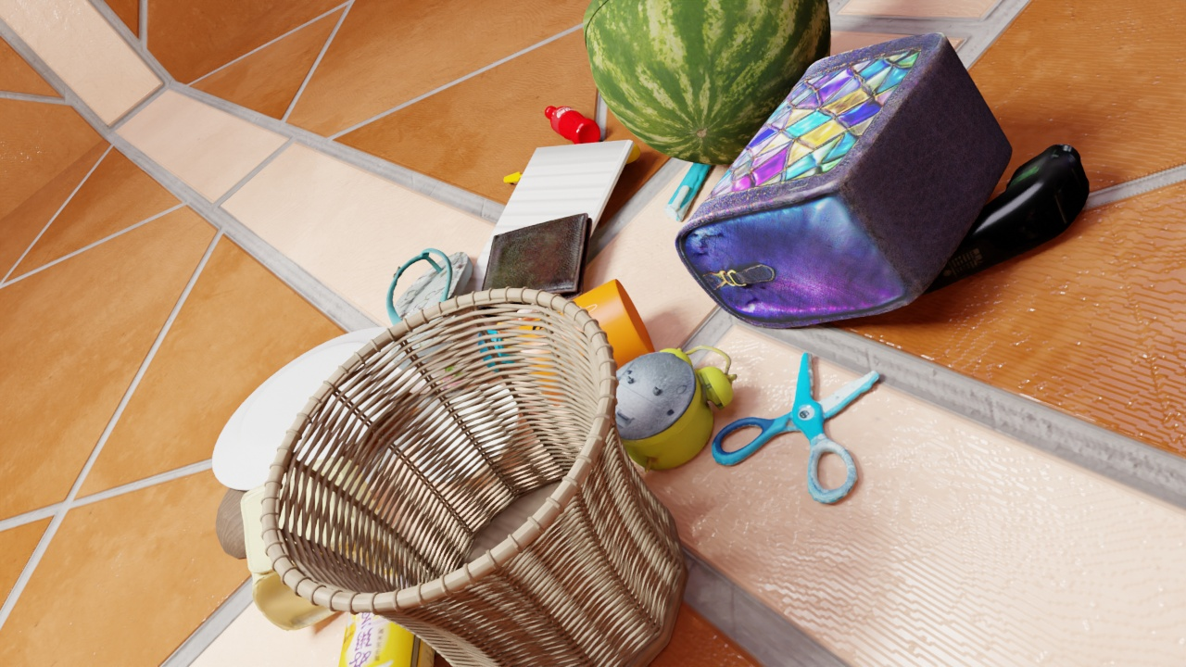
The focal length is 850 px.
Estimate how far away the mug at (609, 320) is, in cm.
74.9
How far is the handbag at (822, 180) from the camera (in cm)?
68.0
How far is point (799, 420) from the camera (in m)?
0.614
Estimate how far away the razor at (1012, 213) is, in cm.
63.9
